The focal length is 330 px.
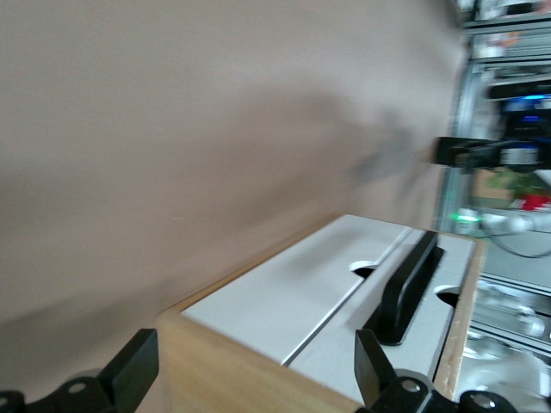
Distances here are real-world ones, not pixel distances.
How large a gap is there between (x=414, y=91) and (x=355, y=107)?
1.200ft

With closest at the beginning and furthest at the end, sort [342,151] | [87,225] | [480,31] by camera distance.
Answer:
[87,225] → [342,151] → [480,31]

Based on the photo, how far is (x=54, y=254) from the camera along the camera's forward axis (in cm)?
18.9

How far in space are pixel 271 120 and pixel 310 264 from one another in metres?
0.156

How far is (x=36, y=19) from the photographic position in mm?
163

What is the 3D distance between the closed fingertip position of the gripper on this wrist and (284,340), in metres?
0.089

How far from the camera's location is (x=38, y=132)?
0.171 metres

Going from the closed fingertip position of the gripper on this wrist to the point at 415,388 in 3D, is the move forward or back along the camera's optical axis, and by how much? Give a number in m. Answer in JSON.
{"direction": "back", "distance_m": 0.063}

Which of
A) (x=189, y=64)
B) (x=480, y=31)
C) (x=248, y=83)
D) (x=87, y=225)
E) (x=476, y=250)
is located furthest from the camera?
(x=480, y=31)

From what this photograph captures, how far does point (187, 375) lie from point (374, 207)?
518mm

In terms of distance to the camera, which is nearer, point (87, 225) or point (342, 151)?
point (87, 225)

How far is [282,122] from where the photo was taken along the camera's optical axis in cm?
35.7

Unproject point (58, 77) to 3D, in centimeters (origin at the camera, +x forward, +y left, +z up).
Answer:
(17.4, 11.6, 7.0)

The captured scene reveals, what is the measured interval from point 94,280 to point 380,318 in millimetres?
203

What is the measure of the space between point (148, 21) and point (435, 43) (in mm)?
889

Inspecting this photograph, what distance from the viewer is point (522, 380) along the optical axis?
0.747m

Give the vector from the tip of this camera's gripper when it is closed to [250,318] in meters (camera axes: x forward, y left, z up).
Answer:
(0.106, 0.012, -0.026)

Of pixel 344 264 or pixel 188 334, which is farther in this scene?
pixel 344 264

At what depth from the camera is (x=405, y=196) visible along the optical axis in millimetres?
902

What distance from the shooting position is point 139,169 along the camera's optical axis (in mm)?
225

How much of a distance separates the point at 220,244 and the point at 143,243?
0.084 metres

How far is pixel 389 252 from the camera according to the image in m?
0.392

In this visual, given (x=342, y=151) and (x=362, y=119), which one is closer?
(x=342, y=151)

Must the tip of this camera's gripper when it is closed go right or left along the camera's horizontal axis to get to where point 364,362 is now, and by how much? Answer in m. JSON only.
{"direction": "right", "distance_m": 0.044}

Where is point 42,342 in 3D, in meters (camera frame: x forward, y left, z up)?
(0.192, 0.137, -0.077)

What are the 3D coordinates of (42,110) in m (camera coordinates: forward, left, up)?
(0.171, 0.122, 0.052)

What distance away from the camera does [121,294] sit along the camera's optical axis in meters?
0.230
